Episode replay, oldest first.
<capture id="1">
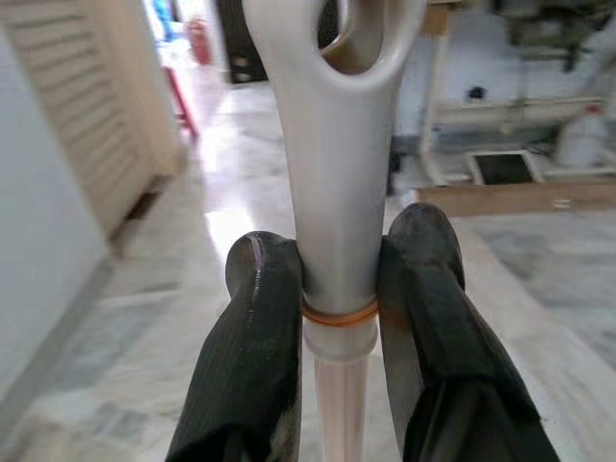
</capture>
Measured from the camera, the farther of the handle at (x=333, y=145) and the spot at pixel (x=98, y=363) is the spot at pixel (x=98, y=363).
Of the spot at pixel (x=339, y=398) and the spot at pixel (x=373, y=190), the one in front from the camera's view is the spot at pixel (x=373, y=190).
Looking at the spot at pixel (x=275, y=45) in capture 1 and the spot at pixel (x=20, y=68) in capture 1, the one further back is the spot at pixel (x=20, y=68) in capture 1.
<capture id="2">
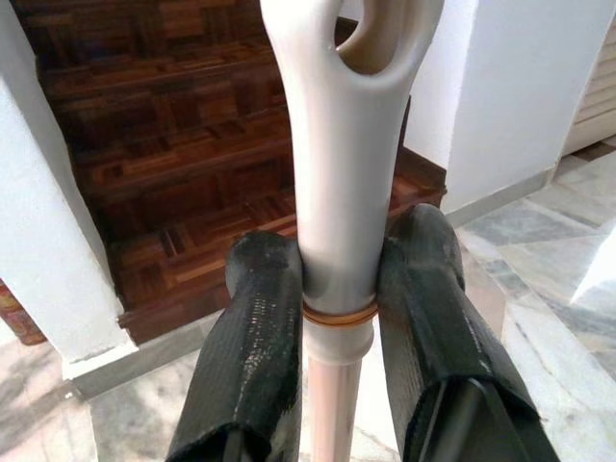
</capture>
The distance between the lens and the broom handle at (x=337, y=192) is 0.077 m.
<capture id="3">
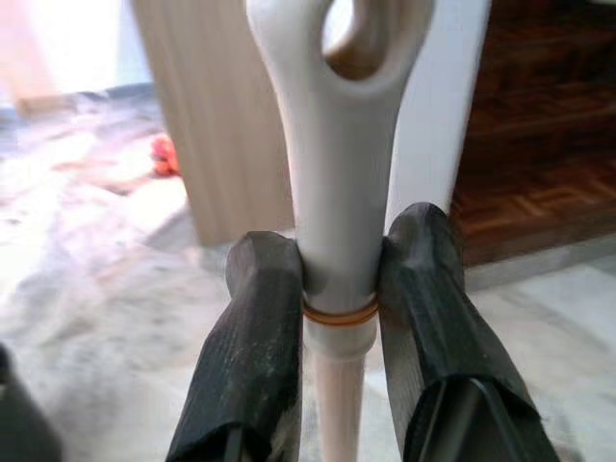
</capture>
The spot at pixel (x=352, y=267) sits 0.088 m from the camera.
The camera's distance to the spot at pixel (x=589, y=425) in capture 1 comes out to 0.816 m.
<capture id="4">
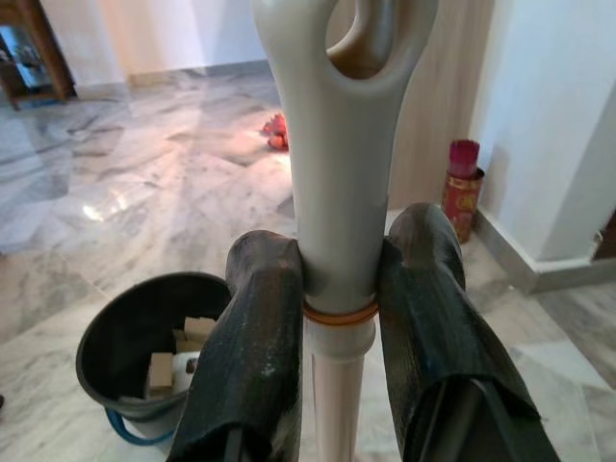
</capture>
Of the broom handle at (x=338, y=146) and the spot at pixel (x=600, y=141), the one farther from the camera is the spot at pixel (x=600, y=141).
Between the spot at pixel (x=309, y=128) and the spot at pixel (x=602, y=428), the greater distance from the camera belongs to the spot at pixel (x=602, y=428).
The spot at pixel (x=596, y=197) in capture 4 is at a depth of 0.869 m.
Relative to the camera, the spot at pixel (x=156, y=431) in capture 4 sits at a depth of 0.642 m.
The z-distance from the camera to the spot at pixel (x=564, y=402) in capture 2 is 0.820 m.
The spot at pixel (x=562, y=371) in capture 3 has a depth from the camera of 0.874 m.
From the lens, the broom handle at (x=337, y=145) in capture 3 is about 0.069 m away.
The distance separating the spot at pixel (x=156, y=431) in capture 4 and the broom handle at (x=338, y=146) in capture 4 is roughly 0.719 m.
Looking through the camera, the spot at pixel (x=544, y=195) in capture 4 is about 0.933 m away.
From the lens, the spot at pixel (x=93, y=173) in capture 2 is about 0.963 m away.
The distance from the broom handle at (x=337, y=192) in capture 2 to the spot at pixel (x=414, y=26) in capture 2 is 0.031 m.
